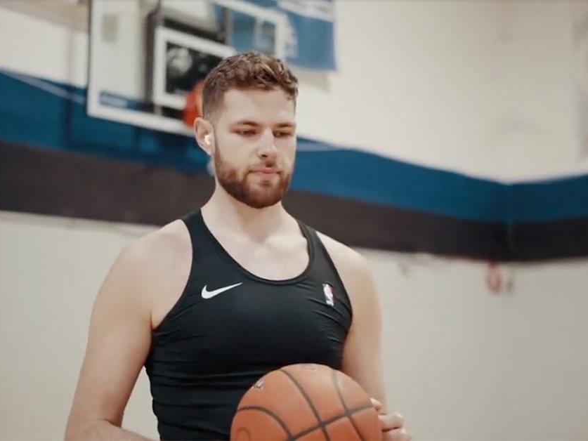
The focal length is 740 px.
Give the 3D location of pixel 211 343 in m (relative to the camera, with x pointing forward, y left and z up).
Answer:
(1.60, 0.18, -0.26)

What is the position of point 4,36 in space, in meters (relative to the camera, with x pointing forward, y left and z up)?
(2.14, 0.83, 0.53)

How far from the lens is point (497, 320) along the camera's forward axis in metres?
3.65

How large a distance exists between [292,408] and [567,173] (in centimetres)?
254

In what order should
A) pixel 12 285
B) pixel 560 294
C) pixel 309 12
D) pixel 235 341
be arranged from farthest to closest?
pixel 560 294, pixel 309 12, pixel 12 285, pixel 235 341

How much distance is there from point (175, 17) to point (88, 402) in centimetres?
137

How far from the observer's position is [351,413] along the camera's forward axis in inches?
55.8

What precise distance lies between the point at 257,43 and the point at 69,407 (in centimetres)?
141

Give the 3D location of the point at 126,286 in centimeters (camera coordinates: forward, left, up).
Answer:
(165, 37, -15)

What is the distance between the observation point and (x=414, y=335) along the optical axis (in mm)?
3264

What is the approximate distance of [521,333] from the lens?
11.8 feet

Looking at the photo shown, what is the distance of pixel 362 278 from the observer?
189 cm

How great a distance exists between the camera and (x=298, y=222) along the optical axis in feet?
6.35

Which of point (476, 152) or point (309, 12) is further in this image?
point (476, 152)

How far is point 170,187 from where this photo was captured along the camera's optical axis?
8.18 feet

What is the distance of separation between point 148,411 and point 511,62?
2.56 meters

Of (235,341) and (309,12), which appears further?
(309,12)

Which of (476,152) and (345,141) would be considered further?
(476,152)

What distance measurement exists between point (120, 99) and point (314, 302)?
3.43ft

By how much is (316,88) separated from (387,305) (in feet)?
3.15

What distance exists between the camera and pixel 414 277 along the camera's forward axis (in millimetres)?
3307

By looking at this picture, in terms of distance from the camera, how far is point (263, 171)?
1715mm

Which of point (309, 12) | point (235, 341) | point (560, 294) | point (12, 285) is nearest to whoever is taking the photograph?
point (235, 341)
